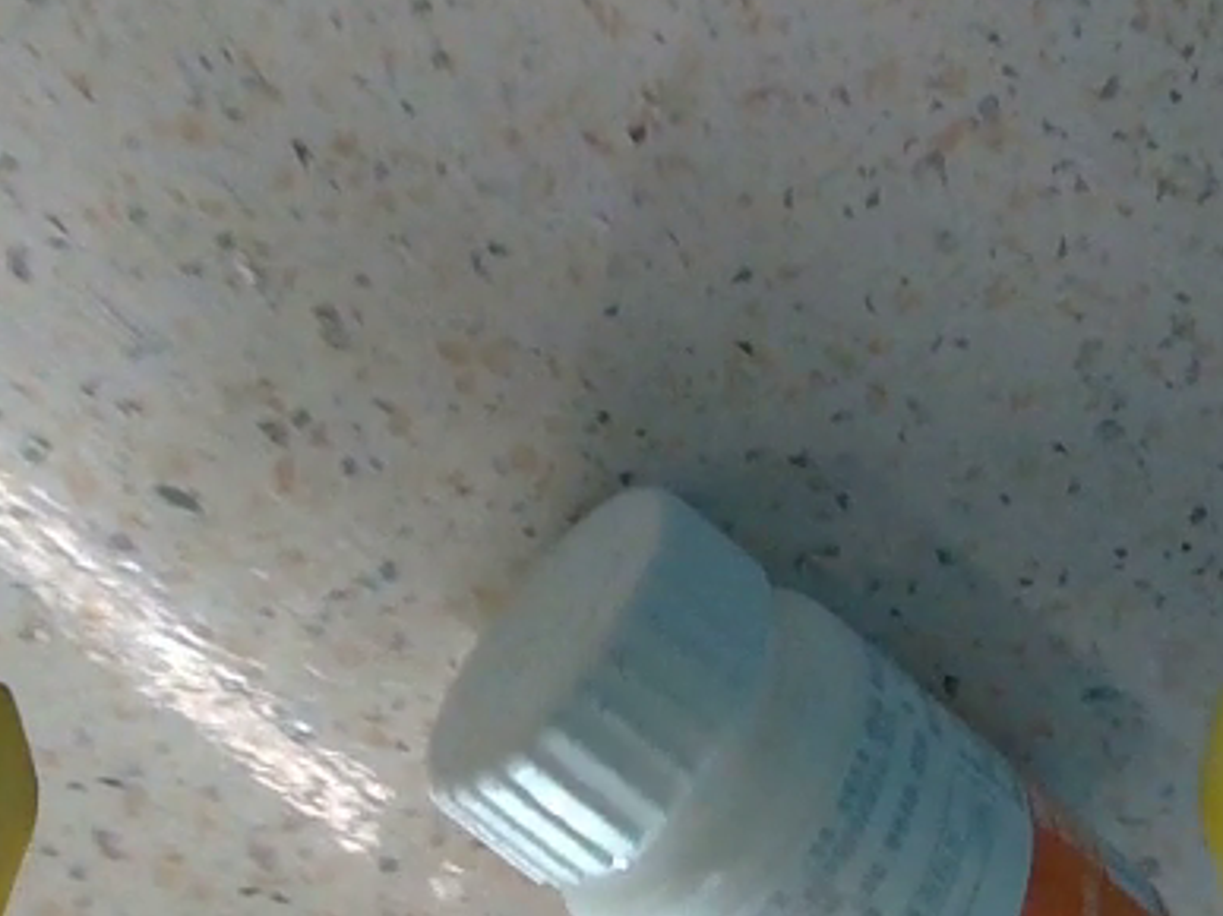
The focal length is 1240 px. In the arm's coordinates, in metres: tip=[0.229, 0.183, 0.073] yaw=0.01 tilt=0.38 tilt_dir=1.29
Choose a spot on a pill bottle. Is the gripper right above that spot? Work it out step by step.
Pill bottle: at (785, 822)
Spot straight below the gripper: (573, 584)
Error right in the picture: about 0.019 m
Error up in the picture: about -0.020 m
Picture right, in the arm's axes = (cos(yaw), sin(yaw)) = (cos(0.01), sin(0.01)) = (1.000, 0.010)
Picture up, in the arm's axes = (-sin(yaw), cos(yaw)) = (-0.010, 1.000)
Move = error right * picture right + error up * picture up = 0.019 * (1.000, 0.010) + (-0.020) * (-0.010, 1.000) = (0.019, -0.020) m
Target = tip + move = (0.229, 0.183) + (0.019, -0.020) = (0.248, 0.163) m
Length of the move = sqrt(0.019^2 + (-0.020)^2) = 0.028 m
Lined up (within 0.02 m)? 0.028 >= 0.02, so no
